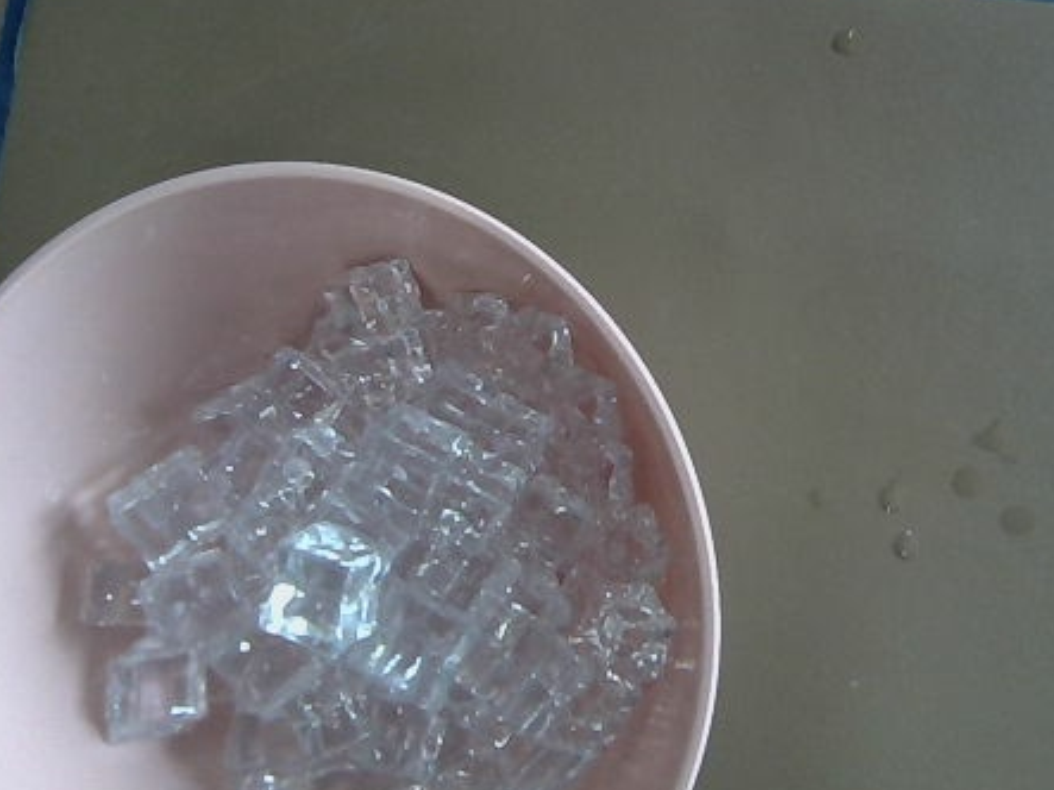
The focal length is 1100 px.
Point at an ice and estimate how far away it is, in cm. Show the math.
Location: (155, 688)
Edge pixels: (108, 690), (203, 690)
Size in the image = 203 - 108 = 95 px
Real size ≈ 2.7 cm
Depth = focal length × real size / size in the image = 1100 × 2.7 / 95 = 31.3 cm
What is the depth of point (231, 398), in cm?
32.2
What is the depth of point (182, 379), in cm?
32.2
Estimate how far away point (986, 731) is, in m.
0.317
